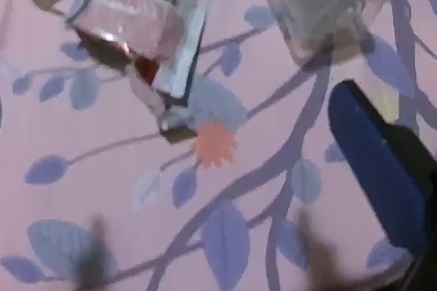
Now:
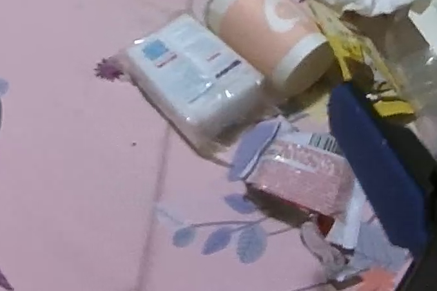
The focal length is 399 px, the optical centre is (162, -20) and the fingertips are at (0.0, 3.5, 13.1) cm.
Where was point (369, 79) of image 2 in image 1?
out of view
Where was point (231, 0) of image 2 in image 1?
out of view
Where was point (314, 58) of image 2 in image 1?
out of view
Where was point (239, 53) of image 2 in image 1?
out of view
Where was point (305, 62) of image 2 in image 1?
out of view
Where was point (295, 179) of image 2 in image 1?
[117, 21]
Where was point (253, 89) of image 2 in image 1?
out of view
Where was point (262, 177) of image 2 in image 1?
[87, 19]
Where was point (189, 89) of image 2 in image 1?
out of view
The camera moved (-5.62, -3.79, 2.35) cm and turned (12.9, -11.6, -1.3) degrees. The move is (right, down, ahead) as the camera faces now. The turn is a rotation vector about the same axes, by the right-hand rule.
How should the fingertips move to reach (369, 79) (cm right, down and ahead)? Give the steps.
Same point in image 1: out of view, so can't triangulate
Estimated depth ≈ 23.5 cm
Right of the camera ≈ 13.8 cm
Down from the camera ≈ 6.7 cm
Offset = (right, down, depth) - fingertips = (13.8, 6.7, 23.5) - (0.0, 3.5, 13.1) = (13.8, 3.2, 10.4) cm
Between the fingers? no
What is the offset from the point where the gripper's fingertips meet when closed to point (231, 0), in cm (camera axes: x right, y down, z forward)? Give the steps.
Same point in image 1: out of view, so can't triangulate
Estimated depth ≈ 28.1 cm
Right of the camera = (x - centre x) * depth / focal length = (231 - 162) * 28.1 / 399 = 4.9 cm
Down from the camera = (y - centre y) * depth / focal length = (0 - (-20)) * 28.1 / 399 = 1.4 cm
Offset = (right, down, depth) - fingertips = (4.9, 1.4, 28.1) - (0.0, 3.5, 13.1) = (4.9, -2.1, 15.0) cm
Between the fingers? no
